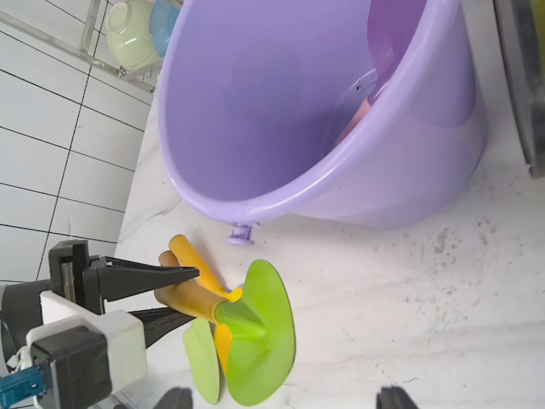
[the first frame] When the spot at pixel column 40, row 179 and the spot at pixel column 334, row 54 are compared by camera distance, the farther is the spot at pixel column 40, row 179.
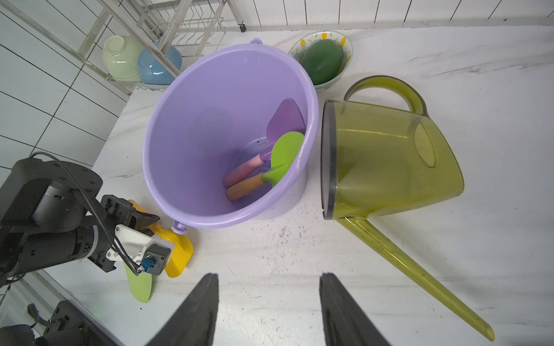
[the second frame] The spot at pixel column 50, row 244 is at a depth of 22.5 centimeters.
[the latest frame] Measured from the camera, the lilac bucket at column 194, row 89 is 27.2 centimeters away.
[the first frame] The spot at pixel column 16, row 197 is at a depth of 60.9 centimeters.
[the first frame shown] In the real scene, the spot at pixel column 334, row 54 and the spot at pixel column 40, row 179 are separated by 55.7 centimeters, point to point.
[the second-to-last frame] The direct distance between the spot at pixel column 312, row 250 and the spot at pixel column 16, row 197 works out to 53.2 centimeters.
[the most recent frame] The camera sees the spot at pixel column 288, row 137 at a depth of 24.4 centimeters.
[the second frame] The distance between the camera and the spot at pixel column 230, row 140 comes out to 36.9 centimeters.
